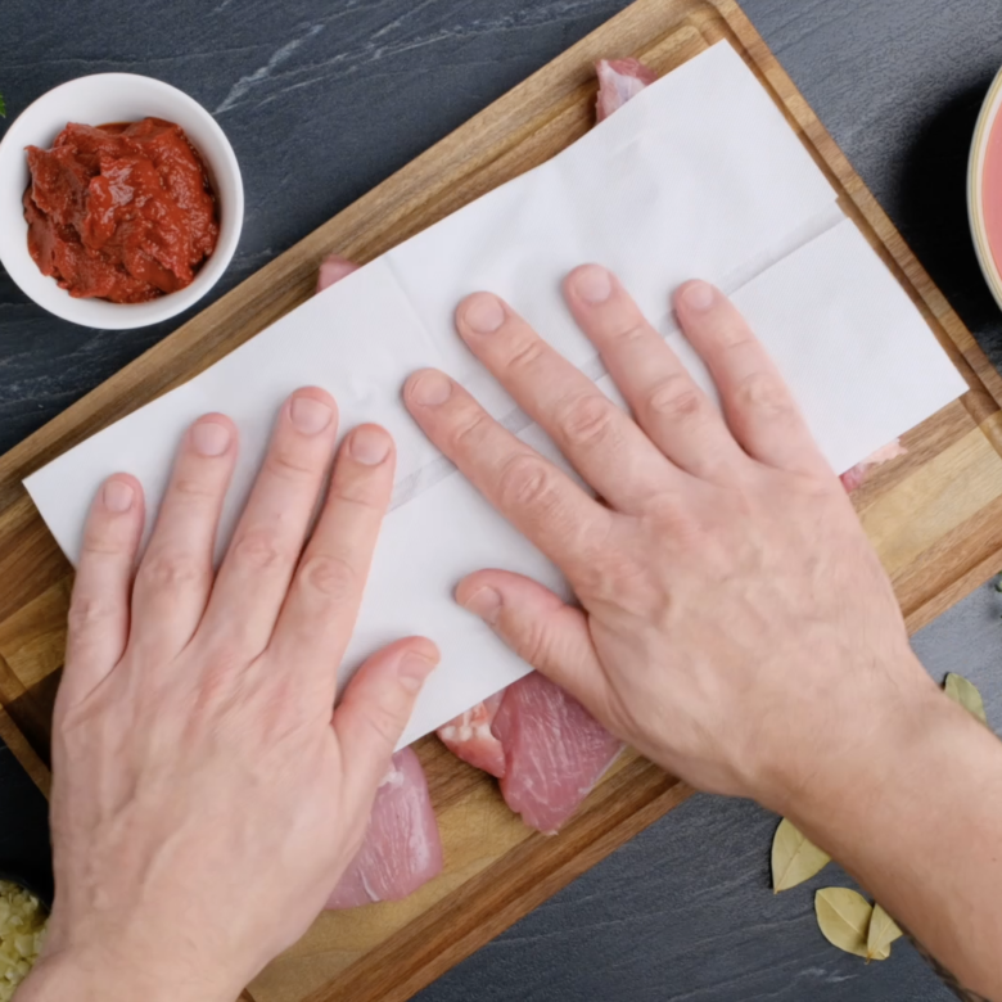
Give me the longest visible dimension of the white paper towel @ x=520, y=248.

265 mm.

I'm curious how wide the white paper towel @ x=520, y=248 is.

127 mm.

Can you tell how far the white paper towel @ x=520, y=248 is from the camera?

468 mm.

